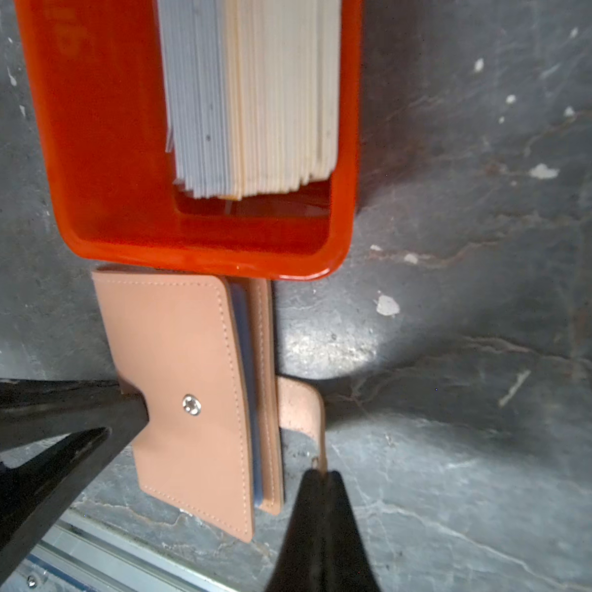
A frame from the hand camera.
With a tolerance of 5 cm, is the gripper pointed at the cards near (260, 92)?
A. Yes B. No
B
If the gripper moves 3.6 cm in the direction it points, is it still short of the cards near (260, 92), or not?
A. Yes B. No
B
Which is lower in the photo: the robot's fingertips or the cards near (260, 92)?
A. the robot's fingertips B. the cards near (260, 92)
A
